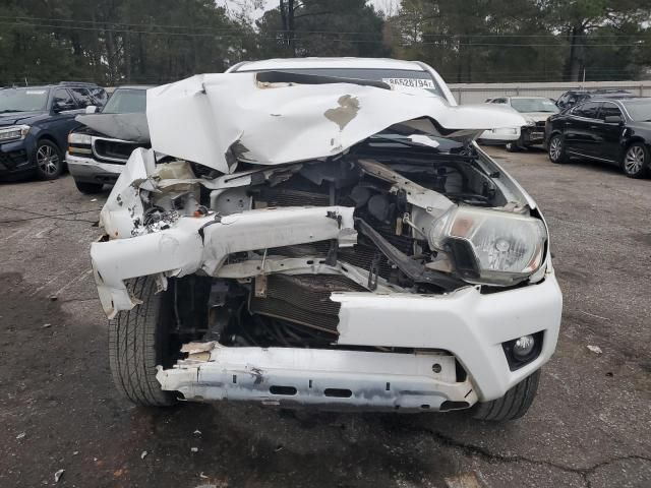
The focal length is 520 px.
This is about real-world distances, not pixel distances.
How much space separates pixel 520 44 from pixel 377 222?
41.3 metres

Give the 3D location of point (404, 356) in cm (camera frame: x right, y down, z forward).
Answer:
(31, 45, 205)

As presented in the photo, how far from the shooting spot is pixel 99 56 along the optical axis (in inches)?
1594

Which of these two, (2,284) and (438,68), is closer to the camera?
(2,284)

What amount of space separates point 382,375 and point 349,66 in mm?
2689

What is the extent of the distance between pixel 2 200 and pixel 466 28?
3787cm

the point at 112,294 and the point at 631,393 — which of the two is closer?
the point at 112,294

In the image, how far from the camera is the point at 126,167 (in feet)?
9.35

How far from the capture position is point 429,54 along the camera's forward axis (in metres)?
40.4

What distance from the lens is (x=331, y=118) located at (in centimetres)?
244

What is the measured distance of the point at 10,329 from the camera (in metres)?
3.71

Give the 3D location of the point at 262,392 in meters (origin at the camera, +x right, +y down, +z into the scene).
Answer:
(-0.25, 0.59, 2.03)

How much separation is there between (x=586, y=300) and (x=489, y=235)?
2539mm

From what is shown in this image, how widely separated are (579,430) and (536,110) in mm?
14387

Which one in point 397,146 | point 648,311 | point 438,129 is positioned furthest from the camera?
point 648,311

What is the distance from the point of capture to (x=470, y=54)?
39344 mm

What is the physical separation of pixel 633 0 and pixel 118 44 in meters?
38.7

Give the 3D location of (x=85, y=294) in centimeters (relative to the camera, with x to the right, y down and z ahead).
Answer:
(-199, 42, 427)

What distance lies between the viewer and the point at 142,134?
6828 millimetres

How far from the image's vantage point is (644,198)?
26.7 ft

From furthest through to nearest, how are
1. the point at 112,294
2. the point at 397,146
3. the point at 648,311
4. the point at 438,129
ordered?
the point at 648,311, the point at 397,146, the point at 438,129, the point at 112,294

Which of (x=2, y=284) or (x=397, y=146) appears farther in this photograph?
(x=2, y=284)

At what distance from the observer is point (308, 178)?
249cm
